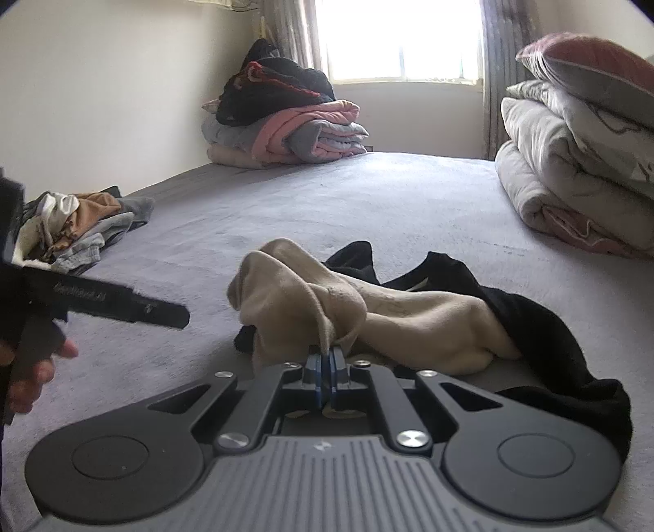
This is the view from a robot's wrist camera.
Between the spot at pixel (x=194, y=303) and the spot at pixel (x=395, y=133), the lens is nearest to the spot at pixel (x=194, y=303).
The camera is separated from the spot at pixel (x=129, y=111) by 144.4 cm.
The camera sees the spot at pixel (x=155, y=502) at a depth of 3.4 cm.
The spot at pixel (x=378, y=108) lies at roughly 213.6 cm from the camera.
